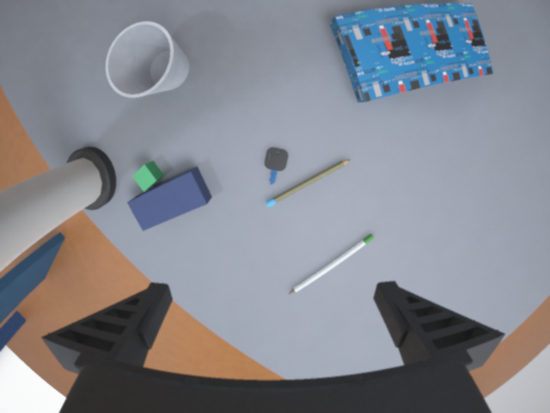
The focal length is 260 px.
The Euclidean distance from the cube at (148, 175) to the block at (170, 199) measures forty millimetres.
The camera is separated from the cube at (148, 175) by two hundred eighty-two millimetres.
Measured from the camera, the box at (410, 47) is two hundred twenty-two millimetres away.
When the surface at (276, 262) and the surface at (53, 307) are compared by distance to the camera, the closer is the surface at (276, 262).
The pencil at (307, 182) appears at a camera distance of three hundred three millimetres.
